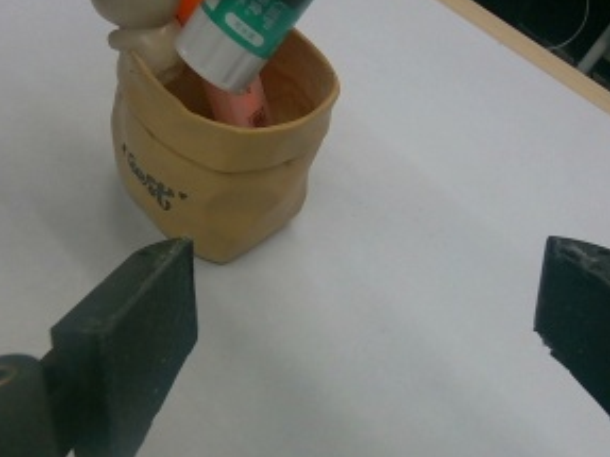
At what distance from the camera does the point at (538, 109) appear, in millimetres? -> about 341 millimetres
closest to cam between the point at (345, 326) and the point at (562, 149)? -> the point at (345, 326)
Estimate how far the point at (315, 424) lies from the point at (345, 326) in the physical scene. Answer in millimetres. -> about 43 millimetres
